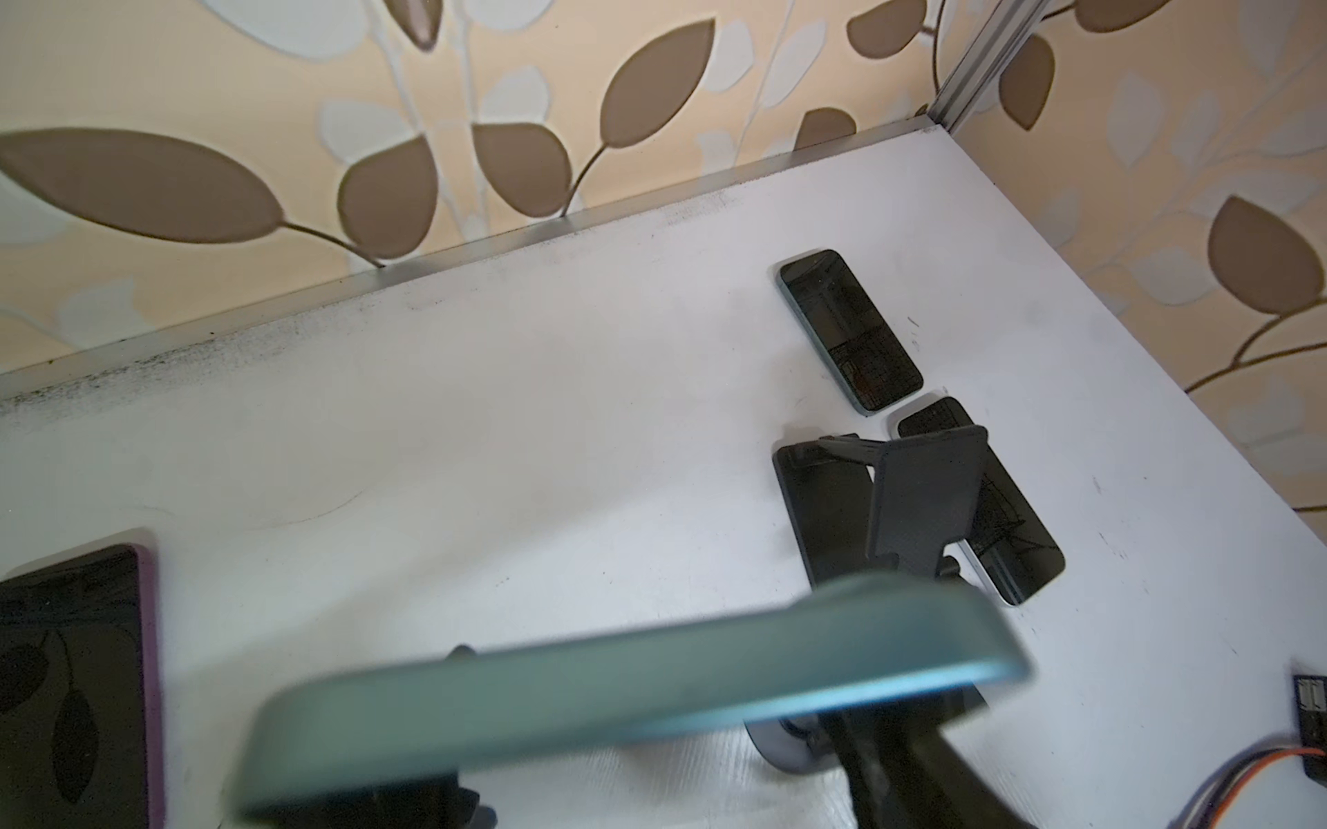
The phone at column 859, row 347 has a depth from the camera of 40 centimeters.
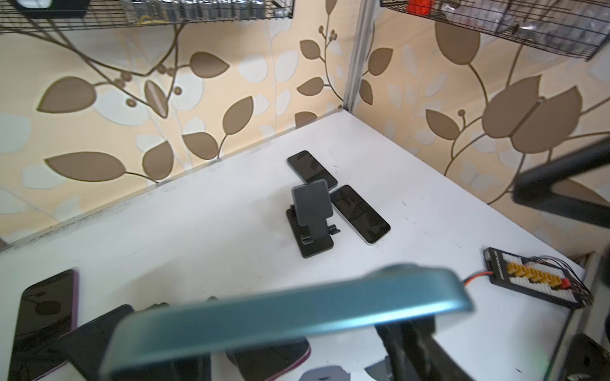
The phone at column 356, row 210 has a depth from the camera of 49 centimeters.
